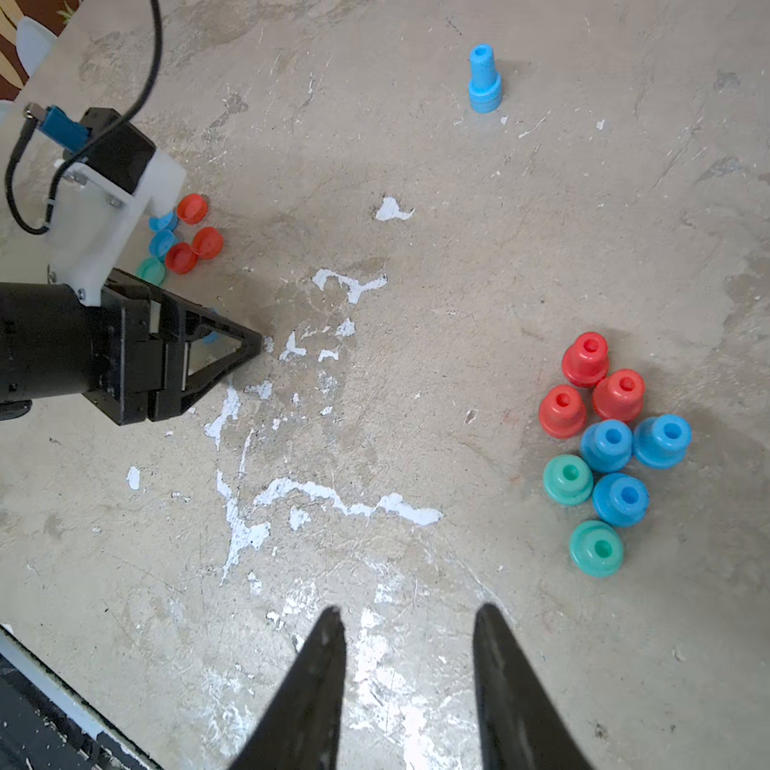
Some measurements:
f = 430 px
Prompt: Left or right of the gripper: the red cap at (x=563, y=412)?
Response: right

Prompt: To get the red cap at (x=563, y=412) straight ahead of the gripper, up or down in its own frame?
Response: down

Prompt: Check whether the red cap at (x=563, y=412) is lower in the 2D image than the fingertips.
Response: nope

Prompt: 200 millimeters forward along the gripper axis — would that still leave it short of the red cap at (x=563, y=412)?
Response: nope

